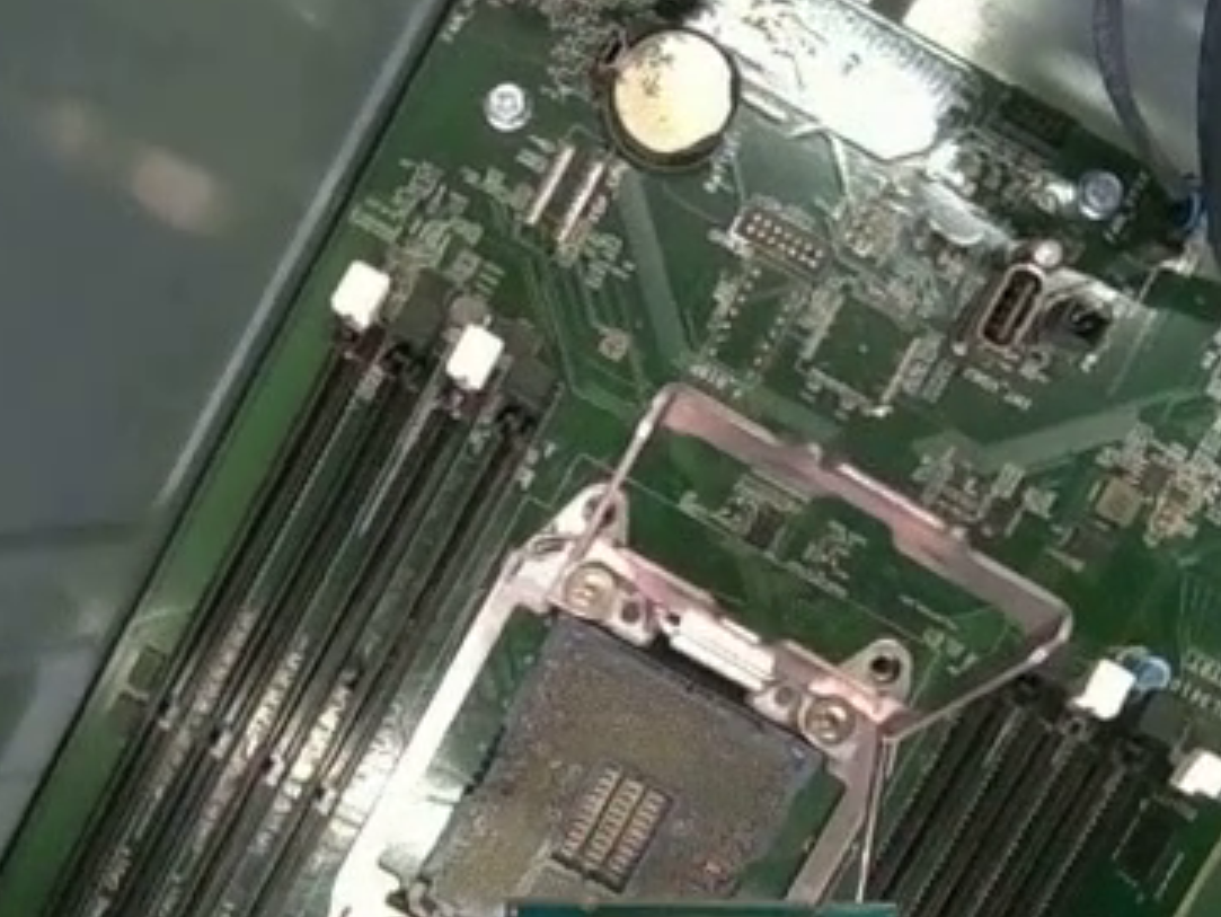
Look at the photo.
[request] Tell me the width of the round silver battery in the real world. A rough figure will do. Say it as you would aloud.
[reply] two centimetres
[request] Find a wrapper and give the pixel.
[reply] not in this picture
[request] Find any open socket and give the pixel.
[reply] (644, 776)
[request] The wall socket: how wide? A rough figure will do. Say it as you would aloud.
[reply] not visible
